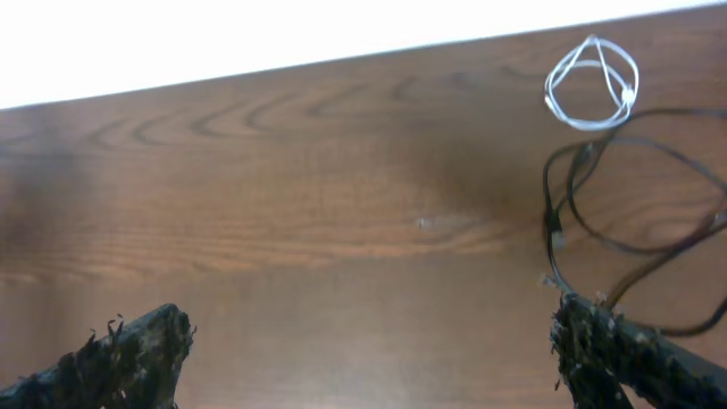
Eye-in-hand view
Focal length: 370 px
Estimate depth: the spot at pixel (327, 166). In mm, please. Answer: 535
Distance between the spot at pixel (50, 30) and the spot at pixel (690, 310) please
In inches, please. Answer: 35.9
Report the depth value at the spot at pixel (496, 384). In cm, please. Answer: 38.9
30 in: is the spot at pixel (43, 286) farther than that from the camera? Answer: No.
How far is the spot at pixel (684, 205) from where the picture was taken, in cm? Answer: 43.3
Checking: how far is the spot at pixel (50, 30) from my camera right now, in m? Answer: 0.550
